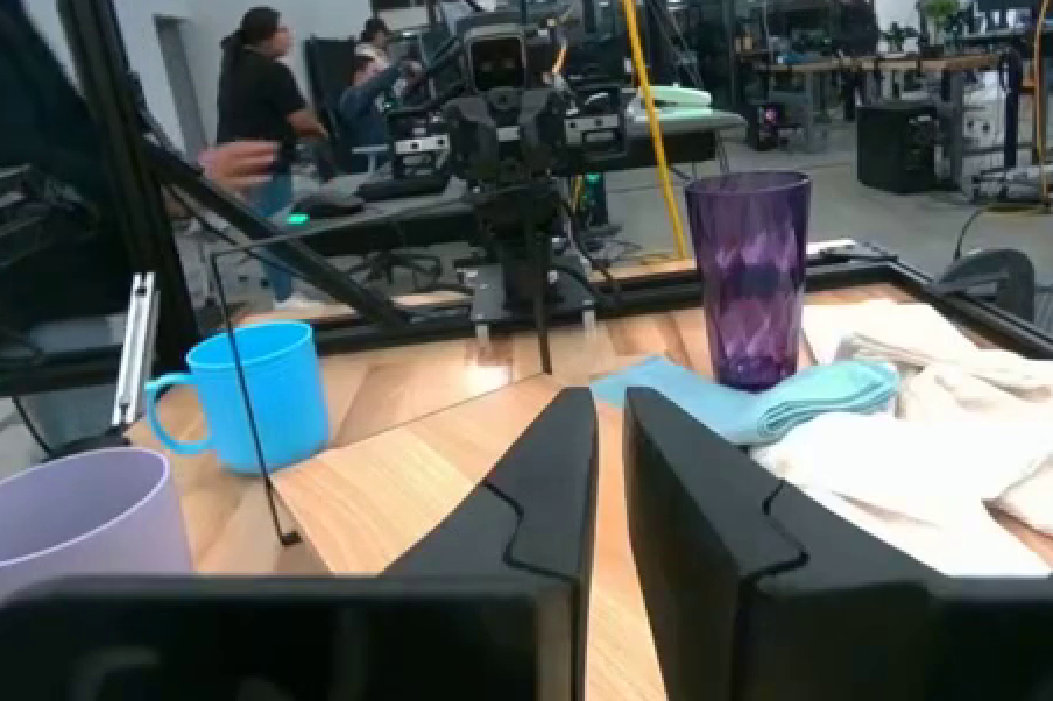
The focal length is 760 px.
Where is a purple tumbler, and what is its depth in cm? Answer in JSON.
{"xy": [746, 208], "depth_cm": 52.5}
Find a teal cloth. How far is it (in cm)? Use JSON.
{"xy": [856, 385], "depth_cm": 43.5}
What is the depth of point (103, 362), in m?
0.778
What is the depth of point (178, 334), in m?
0.753
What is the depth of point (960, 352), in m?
0.480
